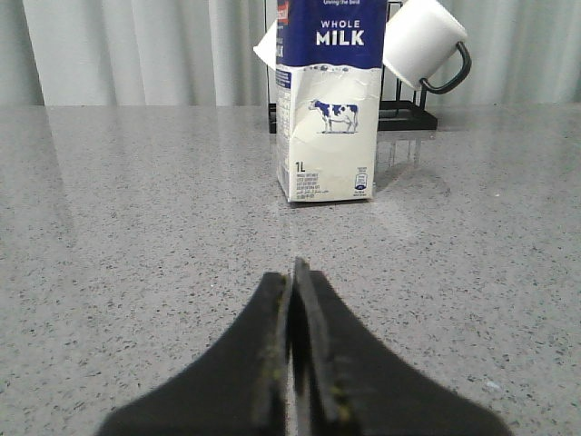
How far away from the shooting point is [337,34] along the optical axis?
0.323 metres

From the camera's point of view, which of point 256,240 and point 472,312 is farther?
point 256,240

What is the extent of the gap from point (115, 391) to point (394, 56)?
0.467 metres

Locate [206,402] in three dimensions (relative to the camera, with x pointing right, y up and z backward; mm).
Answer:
(-12, -28, -62)

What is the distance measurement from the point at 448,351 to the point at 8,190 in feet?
1.308

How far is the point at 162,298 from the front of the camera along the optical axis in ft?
0.845

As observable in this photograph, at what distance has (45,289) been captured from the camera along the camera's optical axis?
0.268 meters

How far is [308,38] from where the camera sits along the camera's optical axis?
1.051 feet

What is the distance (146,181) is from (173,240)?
133 mm

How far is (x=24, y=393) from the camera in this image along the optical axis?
195 millimetres

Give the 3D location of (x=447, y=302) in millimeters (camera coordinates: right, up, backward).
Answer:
(88, -59, -251)

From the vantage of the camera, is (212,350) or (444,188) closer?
(212,350)

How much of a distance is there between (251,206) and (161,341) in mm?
166

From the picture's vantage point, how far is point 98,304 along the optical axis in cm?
25.4

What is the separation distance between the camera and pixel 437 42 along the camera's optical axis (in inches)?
20.55

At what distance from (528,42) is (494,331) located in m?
0.669

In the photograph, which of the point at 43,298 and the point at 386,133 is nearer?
the point at 43,298

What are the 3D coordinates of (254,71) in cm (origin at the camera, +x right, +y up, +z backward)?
(-6.2, 21.2, -74.9)

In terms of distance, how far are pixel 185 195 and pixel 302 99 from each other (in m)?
0.141

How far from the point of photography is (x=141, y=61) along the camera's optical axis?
2.382ft

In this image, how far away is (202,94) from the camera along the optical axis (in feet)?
2.511

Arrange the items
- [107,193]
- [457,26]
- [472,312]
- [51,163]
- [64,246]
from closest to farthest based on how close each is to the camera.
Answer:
1. [472,312]
2. [64,246]
3. [107,193]
4. [51,163]
5. [457,26]

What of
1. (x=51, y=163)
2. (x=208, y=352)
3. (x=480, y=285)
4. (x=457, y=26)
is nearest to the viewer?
(x=208, y=352)
